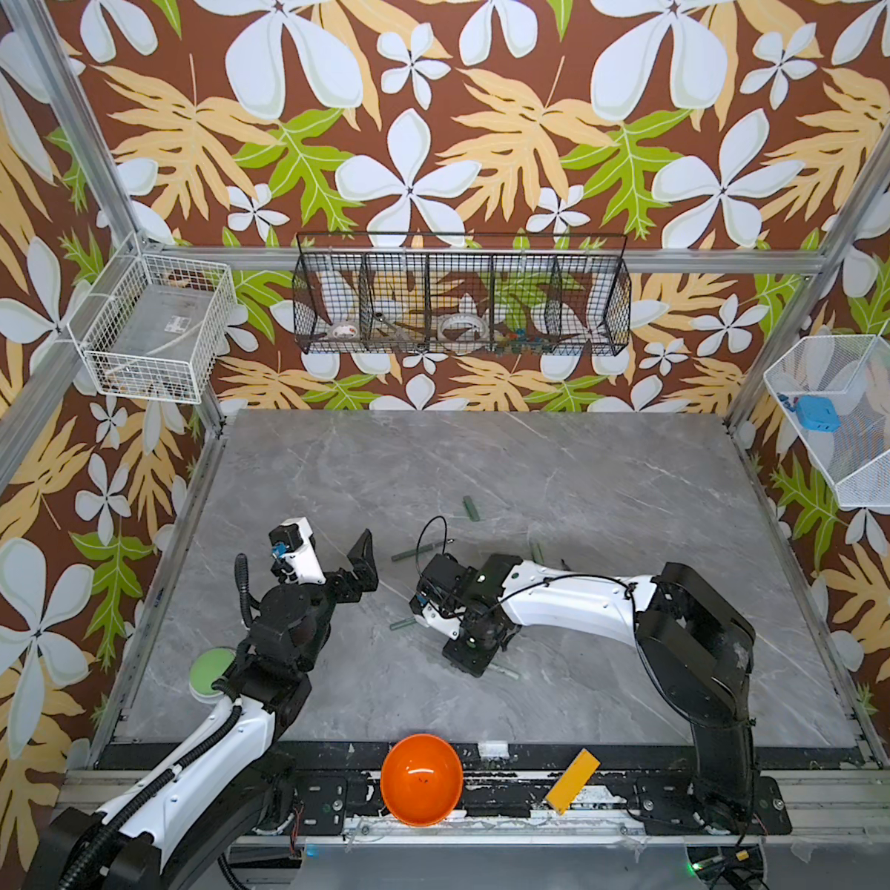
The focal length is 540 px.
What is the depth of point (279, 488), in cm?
112.2
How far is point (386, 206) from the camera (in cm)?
89.4
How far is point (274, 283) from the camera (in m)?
1.00
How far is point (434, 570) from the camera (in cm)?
72.7
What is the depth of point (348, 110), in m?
0.79
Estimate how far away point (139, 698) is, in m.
0.86
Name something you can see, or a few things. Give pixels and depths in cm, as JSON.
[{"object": "black wire basket", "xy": [366, 294], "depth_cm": 98.5}, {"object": "black base rail", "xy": [335, 789], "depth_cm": 76.5}, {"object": "yellow block", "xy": [581, 773], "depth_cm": 77.4}, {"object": "orange bowl", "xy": [421, 776], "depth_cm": 77.2}, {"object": "blue object in basket", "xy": [816, 411], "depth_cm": 87.2}]
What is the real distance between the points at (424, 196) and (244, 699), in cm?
77.7
